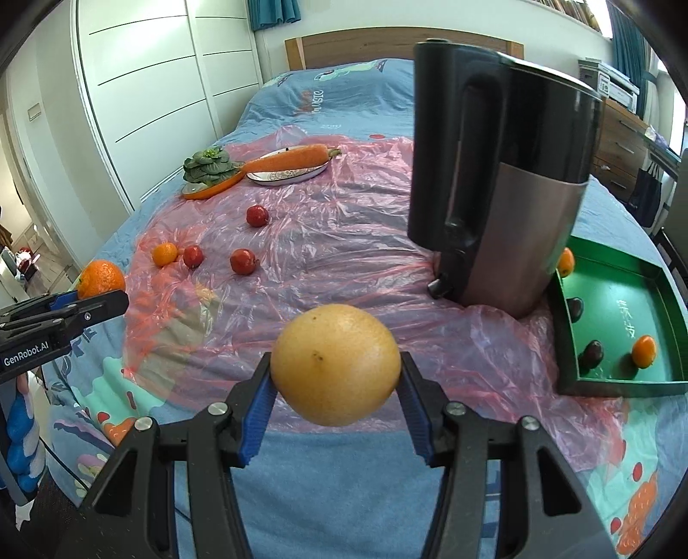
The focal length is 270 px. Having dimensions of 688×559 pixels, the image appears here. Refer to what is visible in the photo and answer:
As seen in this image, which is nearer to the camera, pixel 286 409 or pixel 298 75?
pixel 286 409

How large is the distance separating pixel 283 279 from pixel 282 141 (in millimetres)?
505

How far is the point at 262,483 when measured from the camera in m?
0.157

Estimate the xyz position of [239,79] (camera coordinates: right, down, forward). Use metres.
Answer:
(-0.639, -1.390, 1.261)

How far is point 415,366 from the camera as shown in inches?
3.99

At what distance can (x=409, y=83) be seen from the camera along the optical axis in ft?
2.858

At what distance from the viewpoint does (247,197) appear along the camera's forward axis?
0.453 metres

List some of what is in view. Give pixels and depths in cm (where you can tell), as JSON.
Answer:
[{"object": "black-and-steel juicer", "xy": [502, 180], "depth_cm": 15.0}, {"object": "yellow grapefruit", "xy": [337, 363], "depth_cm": 8.5}, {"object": "green tray", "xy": [572, 369]}]

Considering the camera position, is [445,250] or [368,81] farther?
[368,81]

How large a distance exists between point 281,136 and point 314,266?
51.0 cm

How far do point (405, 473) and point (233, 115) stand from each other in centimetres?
183.0

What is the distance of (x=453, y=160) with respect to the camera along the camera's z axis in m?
0.132

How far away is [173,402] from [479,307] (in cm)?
31.3

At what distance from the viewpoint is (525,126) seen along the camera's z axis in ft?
0.372

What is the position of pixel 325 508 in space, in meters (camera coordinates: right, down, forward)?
(-0.007, 0.158, 0.142)

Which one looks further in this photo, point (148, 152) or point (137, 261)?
point (148, 152)

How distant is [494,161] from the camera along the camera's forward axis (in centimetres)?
14.4

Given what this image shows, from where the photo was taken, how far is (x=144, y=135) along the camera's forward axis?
79.9 centimetres
